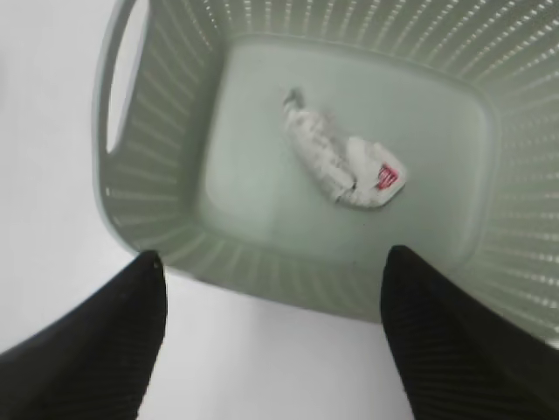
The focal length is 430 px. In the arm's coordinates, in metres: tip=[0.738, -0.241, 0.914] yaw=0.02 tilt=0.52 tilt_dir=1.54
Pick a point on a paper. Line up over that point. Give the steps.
Paper: at (336, 162)
Going straight down, the gripper lands at: (268, 261)
Error right in the image: about 0.035 m
Error up in the image: about 0.050 m
Image right, in the arm's axes = (cos(yaw), sin(yaw)) = (cos(0.02), sin(0.02)) = (1.000, 0.020)
Image up, in the arm's axes = (-sin(yaw), cos(yaw)) = (-0.020, 1.000)
Move = error right * image right + error up * image up = 0.035 * (1.000, 0.020) + 0.050 * (-0.020, 1.000) = (0.034, 0.051) m
New position = tip + move = (0.738, -0.241) + (0.034, 0.051) = (0.772, -0.190) m
Length of the move = sqrt(0.034^2 + 0.051^2) = 0.061 m
Lined up to begin with (within 0.02 m)? 0.061 >= 0.02, so no
